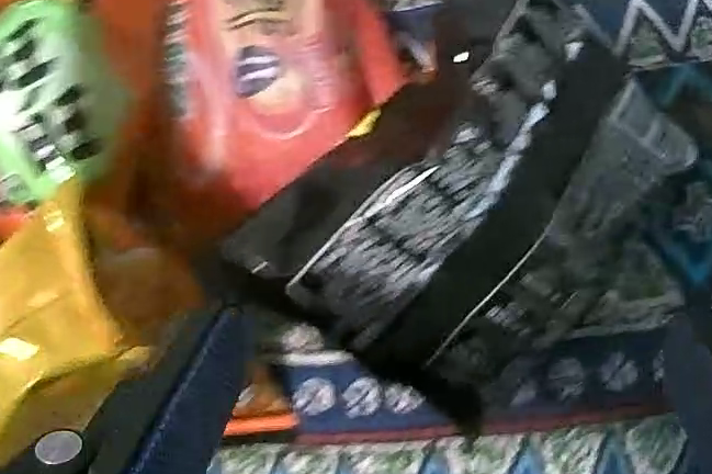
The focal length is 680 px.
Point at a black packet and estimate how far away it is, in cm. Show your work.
Pixel: (467, 229)
Opposite edges: (349, 352), (592, 35)
Size in the image = √((592 − 349)² + (352 − 35)²) = 399 px
Physical size ≈ 9.1 cm
Distance from the camera = focal length × physical size / size in the image = 680 × 9.1 / 399 = 15.5 cm
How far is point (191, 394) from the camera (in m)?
0.09
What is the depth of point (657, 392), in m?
0.17
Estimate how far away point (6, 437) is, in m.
0.12
